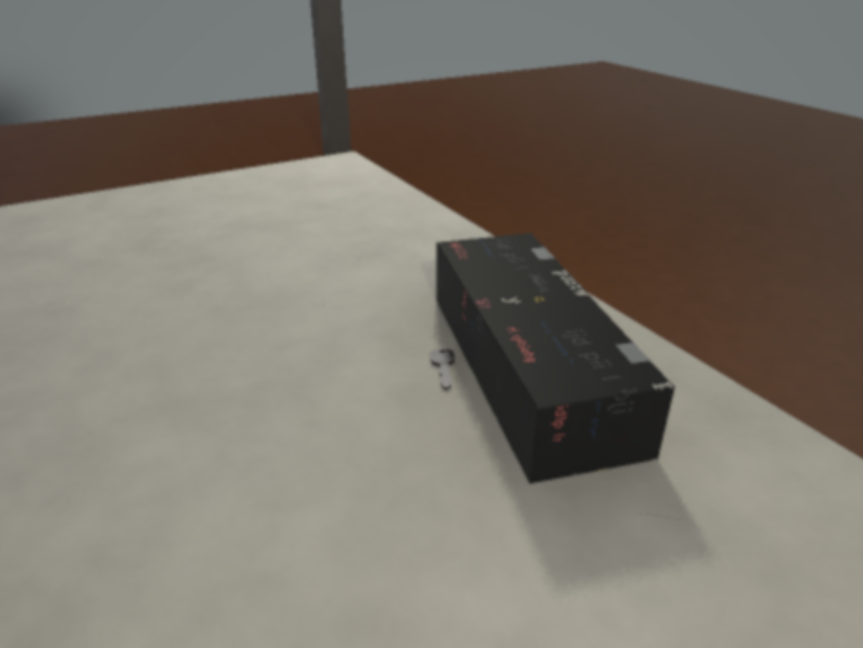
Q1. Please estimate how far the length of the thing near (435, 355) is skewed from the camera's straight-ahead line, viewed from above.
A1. 3°

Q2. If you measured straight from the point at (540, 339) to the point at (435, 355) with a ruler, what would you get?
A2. 0.107 meters

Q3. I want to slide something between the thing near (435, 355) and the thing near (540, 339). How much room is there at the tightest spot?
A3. 0.007 meters

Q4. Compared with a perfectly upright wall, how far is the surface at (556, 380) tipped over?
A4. 90°

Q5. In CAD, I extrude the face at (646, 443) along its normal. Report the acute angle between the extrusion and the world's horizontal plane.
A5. 0°

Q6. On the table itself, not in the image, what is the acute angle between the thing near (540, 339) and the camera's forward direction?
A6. 14°

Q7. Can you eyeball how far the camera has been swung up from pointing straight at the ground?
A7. 59°

